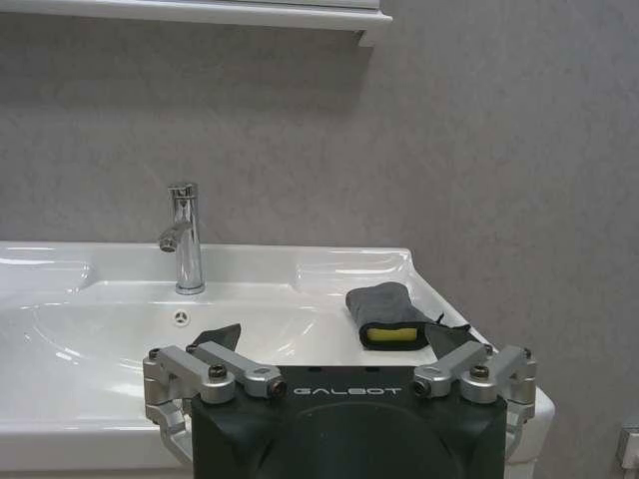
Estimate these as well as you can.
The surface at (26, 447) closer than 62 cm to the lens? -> Yes
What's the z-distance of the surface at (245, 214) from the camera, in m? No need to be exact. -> Approx. 0.74 m
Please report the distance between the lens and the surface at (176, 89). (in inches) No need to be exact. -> Approx. 27 in
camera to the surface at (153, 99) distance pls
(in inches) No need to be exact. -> Approx. 27 in
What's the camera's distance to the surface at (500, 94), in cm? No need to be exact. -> Approx. 72 cm
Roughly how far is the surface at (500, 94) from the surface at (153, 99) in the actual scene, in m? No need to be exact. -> Approx. 0.63 m
